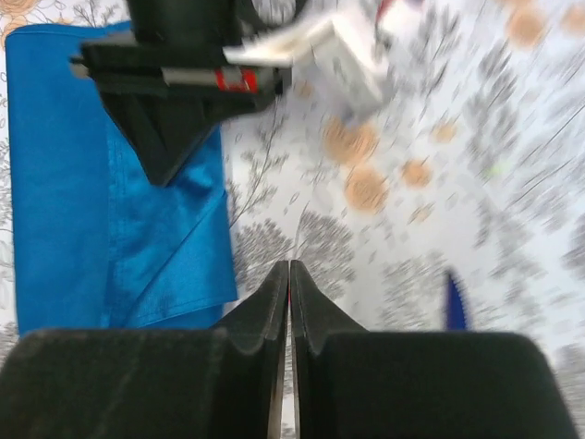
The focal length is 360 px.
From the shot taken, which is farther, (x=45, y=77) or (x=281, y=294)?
(x=45, y=77)

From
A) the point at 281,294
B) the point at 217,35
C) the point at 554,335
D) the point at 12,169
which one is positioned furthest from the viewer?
the point at 12,169

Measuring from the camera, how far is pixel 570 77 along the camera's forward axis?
0.267m

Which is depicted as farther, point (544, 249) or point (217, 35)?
point (544, 249)

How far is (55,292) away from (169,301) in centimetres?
9.0

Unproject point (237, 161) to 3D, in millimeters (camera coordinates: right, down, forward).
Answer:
(-41, -43, 270)

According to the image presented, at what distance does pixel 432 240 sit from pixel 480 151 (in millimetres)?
75

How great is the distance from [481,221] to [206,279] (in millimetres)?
194

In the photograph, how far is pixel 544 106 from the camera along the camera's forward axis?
264mm

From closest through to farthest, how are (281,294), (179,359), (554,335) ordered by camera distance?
(179,359) → (281,294) → (554,335)

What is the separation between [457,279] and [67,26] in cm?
35.7

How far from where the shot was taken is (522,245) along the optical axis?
249 millimetres

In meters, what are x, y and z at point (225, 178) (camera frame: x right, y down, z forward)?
(-0.050, -0.030, 0.268)

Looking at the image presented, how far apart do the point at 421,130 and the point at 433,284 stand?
0.364ft

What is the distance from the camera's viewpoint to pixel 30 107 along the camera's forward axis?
0.896 ft

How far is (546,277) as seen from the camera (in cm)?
24.5

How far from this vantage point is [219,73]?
0.551ft

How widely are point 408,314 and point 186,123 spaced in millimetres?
189

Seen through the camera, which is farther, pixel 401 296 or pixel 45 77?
pixel 45 77

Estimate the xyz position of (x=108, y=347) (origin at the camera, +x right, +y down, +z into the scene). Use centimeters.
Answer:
(-1.7, 1.2, 3.3)

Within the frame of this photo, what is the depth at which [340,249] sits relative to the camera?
0.840 feet

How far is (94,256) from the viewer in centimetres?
25.6

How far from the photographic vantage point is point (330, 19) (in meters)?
0.144
